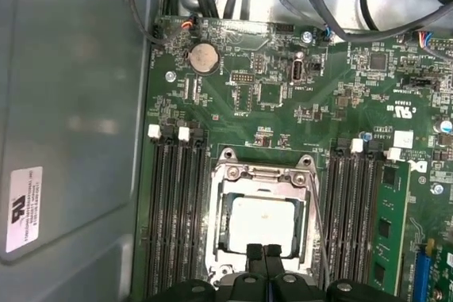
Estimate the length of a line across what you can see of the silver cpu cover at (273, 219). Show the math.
True size ≈ 7.6 cm
Opposite edges: (208, 214), (315, 223)
Size in pixels = √((315 - 208)² + (223 - 214)²) = 107 px
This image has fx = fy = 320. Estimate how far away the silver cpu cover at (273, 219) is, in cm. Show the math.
Depth = focal length · true size / size in pixels = 320 · 7.6 / 107 = 22.7 cm
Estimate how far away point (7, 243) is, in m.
0.112
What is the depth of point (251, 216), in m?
0.216
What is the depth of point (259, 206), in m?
0.216
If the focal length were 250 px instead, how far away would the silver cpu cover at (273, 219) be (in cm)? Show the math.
Depth = focal length · true size / size in pixels = 250 · 7.6 / 107 = 17.8 cm
